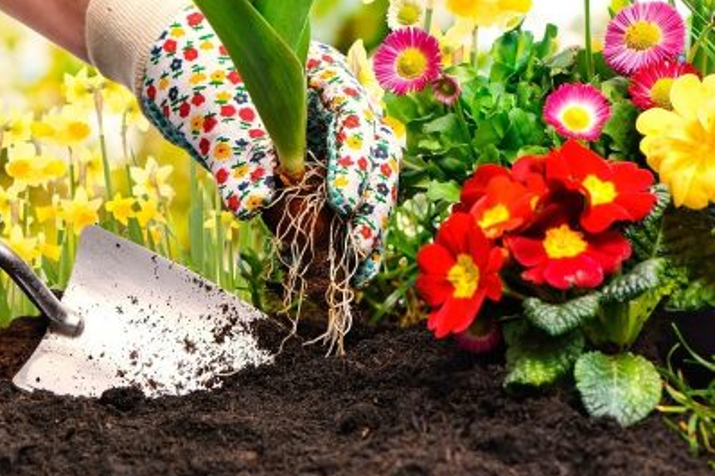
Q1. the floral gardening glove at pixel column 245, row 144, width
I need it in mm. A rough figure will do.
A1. 103

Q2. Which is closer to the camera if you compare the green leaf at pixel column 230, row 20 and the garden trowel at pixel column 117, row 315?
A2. green leaf

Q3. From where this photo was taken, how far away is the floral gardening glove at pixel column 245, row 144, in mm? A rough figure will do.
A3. 1119

